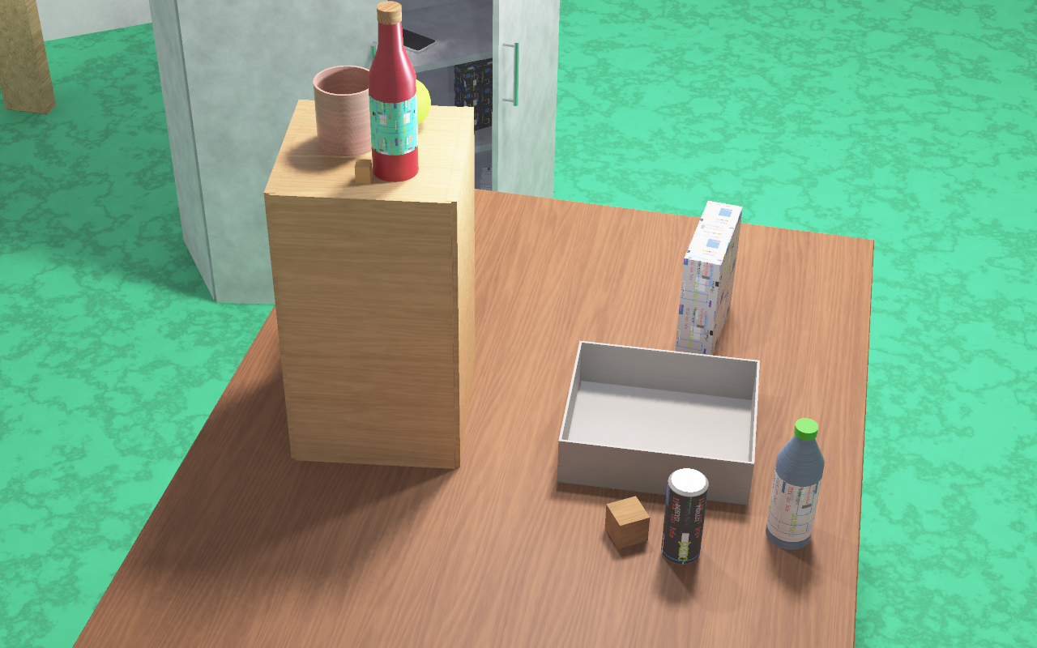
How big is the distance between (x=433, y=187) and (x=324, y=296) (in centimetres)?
21.6

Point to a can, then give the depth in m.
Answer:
(684, 516), 1.960 m

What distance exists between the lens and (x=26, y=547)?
2.980 m

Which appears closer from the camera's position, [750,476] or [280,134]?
[750,476]

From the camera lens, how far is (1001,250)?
3876mm

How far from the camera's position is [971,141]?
14.197 ft

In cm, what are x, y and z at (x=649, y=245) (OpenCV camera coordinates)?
(23.1, -13.9, 263.6)

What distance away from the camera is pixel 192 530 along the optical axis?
2058mm

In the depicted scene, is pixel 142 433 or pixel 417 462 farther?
pixel 142 433

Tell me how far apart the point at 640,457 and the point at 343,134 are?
1.989 ft

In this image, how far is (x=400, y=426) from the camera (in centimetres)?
212.2

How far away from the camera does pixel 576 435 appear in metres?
2.223

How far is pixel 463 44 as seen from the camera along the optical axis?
3.617 meters

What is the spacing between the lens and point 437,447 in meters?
2.142

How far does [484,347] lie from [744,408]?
42.7 cm

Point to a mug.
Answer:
(343, 110)

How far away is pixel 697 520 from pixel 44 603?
147.8 centimetres

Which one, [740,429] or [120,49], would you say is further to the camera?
[120,49]

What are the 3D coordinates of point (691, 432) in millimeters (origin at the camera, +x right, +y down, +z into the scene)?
(259, 162, 2232)
